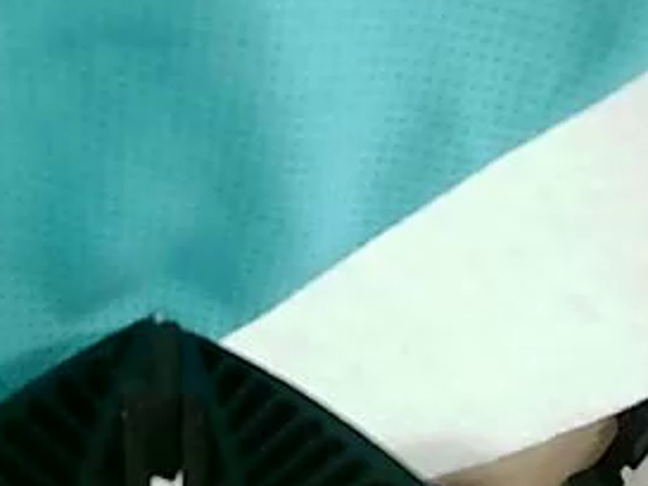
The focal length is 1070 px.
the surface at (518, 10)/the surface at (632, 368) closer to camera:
the surface at (518, 10)
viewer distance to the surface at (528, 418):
20 cm
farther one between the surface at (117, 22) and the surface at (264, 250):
the surface at (264, 250)
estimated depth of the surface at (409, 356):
17 cm
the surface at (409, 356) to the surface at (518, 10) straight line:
6 cm
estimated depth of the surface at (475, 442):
20 cm
